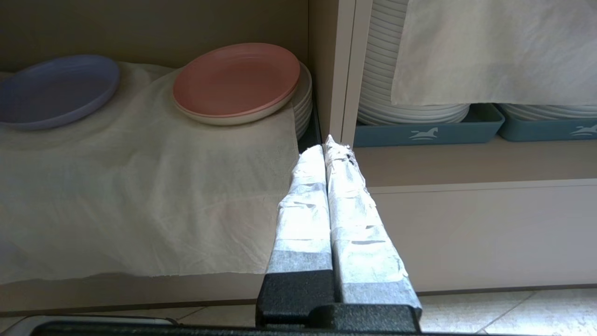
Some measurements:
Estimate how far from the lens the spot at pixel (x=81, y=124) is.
41.8 cm
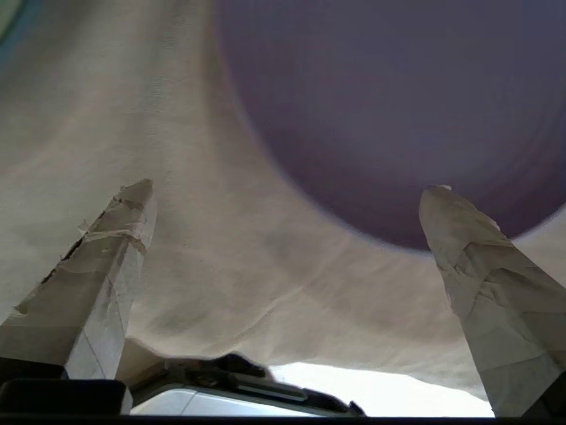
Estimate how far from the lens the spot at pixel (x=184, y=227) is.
14.4 cm
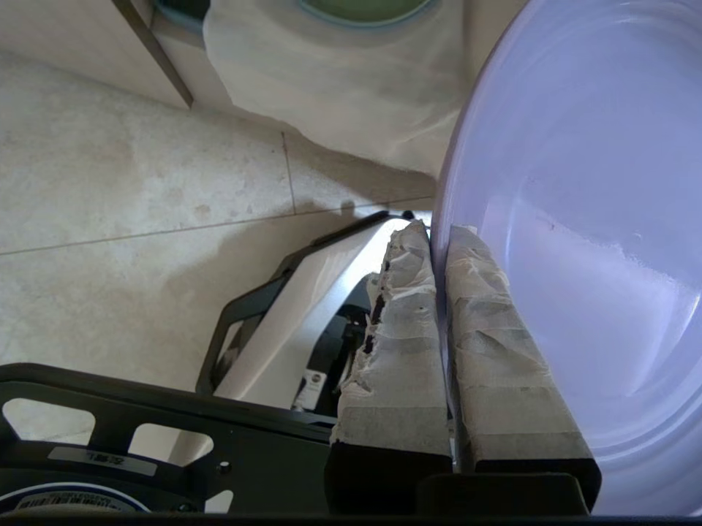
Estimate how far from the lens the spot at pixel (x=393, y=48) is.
43.0 cm
